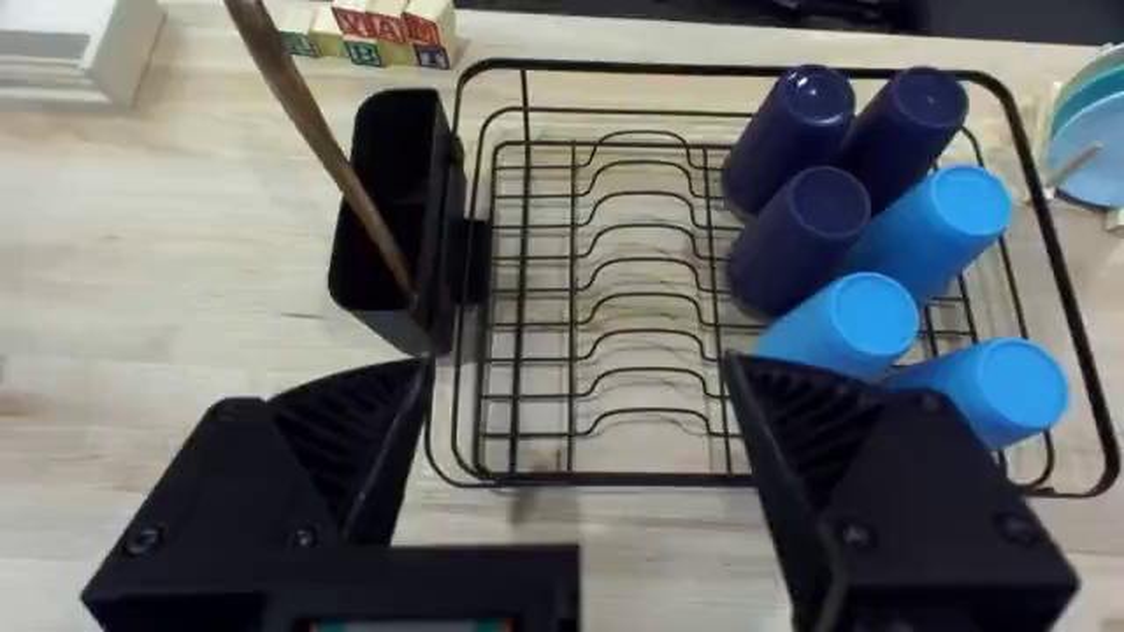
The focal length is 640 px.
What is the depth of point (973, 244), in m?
0.394
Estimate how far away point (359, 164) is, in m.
0.402
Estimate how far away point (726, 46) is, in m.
0.590
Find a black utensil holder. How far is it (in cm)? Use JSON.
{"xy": [408, 155], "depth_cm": 45.6}
